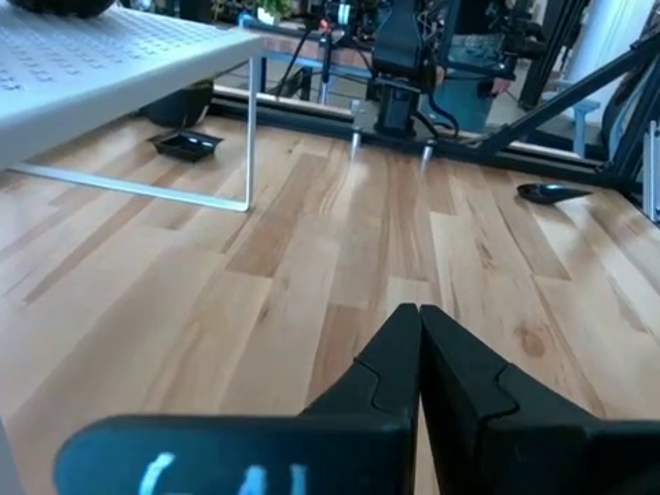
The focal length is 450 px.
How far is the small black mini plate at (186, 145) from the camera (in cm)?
54.8
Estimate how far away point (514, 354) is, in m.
0.327
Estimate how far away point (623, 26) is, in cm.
260.3
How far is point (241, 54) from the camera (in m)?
0.330
